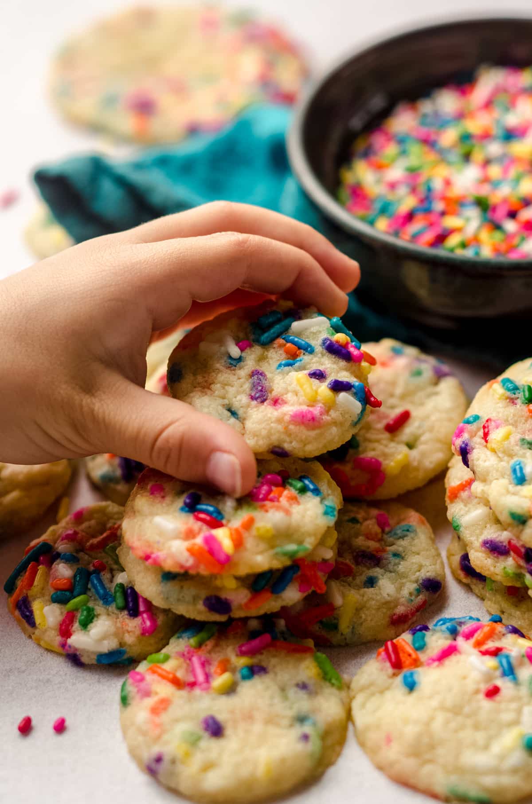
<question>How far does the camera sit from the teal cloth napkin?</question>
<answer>359 millimetres</answer>
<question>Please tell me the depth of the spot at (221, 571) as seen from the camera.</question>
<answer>235 millimetres</answer>
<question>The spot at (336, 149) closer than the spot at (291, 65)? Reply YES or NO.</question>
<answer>YES</answer>
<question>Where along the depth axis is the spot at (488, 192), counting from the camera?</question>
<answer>316 millimetres</answer>
